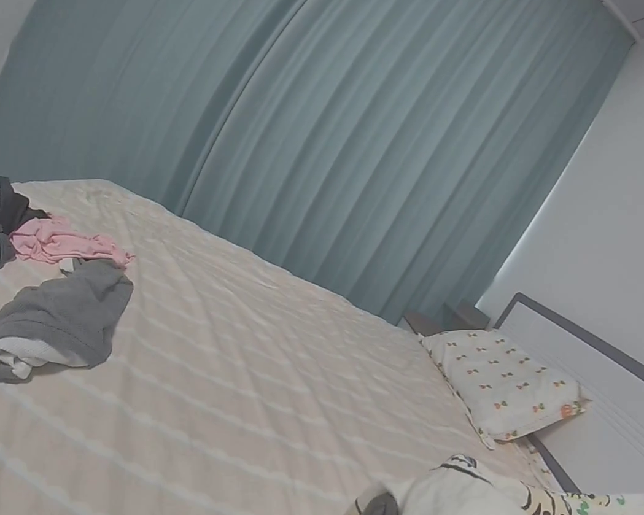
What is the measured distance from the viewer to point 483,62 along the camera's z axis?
1470 mm

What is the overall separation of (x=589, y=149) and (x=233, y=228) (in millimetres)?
1977

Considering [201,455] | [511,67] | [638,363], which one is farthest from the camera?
[511,67]

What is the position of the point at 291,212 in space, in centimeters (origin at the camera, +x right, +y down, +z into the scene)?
(-15.1, -22.6, 163.8)

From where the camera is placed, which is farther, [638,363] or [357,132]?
[357,132]

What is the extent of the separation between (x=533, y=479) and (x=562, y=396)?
0.970 ft

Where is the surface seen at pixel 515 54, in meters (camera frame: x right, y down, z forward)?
(0.971, -1.187, 1.445)

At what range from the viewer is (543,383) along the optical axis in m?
0.796

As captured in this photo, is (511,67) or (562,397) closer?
(562,397)

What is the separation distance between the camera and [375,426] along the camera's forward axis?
0.583 meters

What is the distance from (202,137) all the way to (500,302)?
1731 mm

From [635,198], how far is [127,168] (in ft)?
7.800

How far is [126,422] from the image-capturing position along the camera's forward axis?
1.163 ft

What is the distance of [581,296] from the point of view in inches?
39.26

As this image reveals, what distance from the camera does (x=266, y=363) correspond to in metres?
0.637

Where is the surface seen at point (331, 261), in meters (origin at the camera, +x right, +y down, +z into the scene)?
(0.047, 0.021, 1.680)

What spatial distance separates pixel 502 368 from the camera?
0.972 metres

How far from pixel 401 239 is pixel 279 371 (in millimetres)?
1197

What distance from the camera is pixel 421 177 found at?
5.247 ft

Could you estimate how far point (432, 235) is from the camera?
65.63 inches

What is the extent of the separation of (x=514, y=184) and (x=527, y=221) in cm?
23.1

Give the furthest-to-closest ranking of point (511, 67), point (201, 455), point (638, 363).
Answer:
1. point (511, 67)
2. point (638, 363)
3. point (201, 455)

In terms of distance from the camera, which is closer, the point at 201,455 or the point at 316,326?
the point at 201,455
